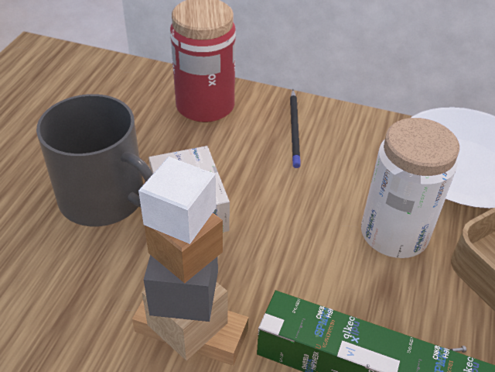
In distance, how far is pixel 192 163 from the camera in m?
0.619

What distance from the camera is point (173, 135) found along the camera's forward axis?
2.351 ft

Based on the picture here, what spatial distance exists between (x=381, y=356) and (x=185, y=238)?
7.44 inches

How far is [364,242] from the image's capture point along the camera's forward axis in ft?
2.001

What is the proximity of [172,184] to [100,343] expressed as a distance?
0.204 m

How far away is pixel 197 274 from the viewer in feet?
1.434

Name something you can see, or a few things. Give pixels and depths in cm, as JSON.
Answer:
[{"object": "mug", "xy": [97, 174], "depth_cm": 56.7}, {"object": "pen", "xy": [295, 131], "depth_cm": 71.3}]

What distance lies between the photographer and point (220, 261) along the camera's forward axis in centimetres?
59.0

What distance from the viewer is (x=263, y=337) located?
0.497 meters

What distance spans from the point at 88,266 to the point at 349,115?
364 mm

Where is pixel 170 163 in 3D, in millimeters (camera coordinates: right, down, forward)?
(-52, -15, 408)

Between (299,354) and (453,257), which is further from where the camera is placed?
(453,257)

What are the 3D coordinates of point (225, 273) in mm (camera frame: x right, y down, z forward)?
(-21, 83, 580)

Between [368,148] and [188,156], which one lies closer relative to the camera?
[188,156]

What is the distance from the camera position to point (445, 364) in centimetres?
47.0

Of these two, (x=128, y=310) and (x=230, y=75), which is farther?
(x=230, y=75)

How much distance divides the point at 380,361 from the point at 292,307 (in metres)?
0.081

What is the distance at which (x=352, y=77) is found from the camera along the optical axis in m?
1.101
